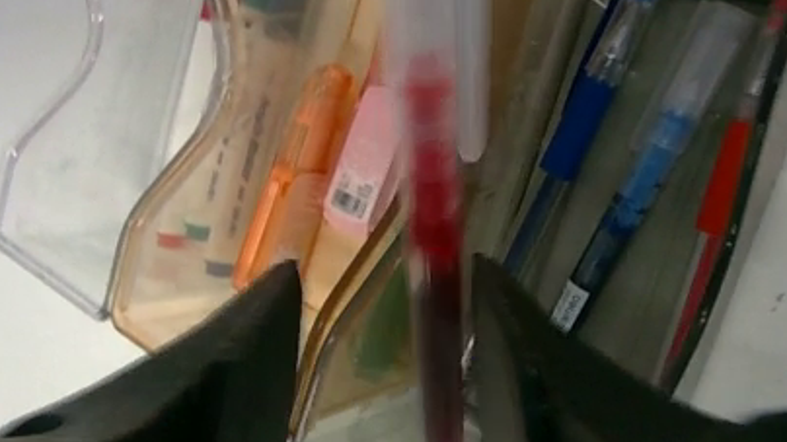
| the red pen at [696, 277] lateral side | right |
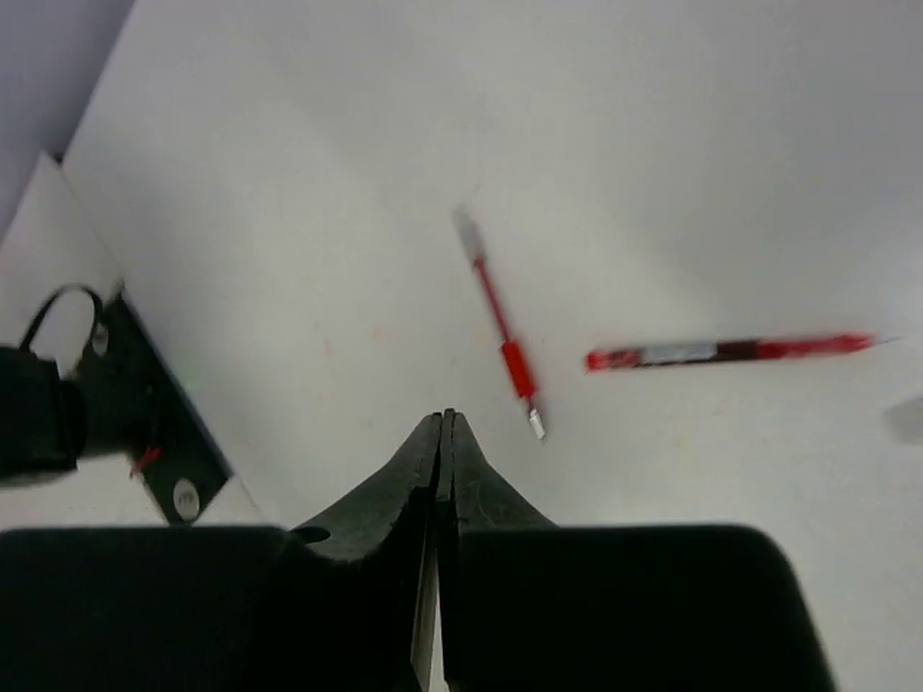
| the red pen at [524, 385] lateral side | right |
